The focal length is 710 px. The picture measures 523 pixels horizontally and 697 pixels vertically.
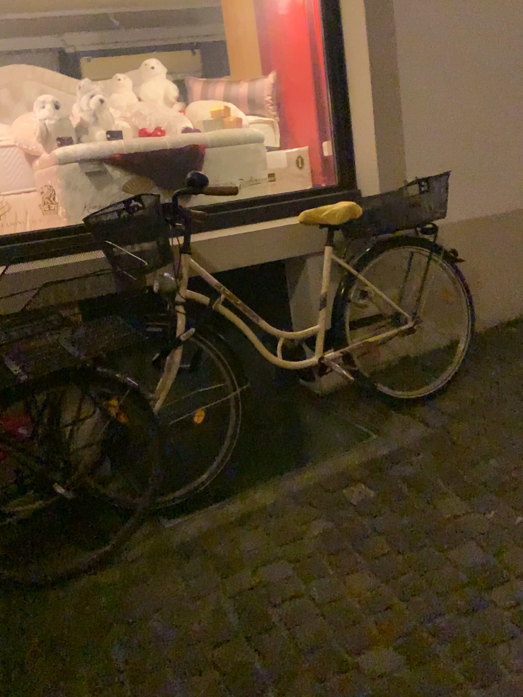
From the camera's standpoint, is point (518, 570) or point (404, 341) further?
point (404, 341)

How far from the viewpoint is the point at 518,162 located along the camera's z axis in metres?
3.62

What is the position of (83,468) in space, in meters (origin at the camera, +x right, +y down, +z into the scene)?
(-0.55, 0.37, 2.24)

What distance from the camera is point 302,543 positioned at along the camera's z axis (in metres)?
2.27

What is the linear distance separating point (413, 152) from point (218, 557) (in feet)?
6.83

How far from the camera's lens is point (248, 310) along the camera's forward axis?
3058 mm

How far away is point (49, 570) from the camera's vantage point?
2.27 metres

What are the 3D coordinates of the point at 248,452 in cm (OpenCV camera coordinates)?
(-5, 42, 293)

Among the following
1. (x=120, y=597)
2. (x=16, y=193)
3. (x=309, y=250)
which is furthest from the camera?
(x=309, y=250)

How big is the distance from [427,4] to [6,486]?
2.73 m

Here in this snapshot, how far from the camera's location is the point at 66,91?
2826mm

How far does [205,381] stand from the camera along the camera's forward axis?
3.05 meters

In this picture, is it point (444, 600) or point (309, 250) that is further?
point (309, 250)

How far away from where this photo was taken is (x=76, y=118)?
9.45 ft

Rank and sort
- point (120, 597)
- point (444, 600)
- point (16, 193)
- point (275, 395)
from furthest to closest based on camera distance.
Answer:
point (275, 395), point (16, 193), point (120, 597), point (444, 600)

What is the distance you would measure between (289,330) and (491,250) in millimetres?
1223

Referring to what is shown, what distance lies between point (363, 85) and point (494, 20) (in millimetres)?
819

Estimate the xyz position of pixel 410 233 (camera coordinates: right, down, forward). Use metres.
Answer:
(0.63, -0.49, 3.01)

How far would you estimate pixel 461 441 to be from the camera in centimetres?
271

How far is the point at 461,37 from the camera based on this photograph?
332 centimetres

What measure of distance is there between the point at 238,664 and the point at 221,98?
234 centimetres

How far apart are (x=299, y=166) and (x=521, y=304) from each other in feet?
4.74

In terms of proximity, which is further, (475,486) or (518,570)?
(475,486)
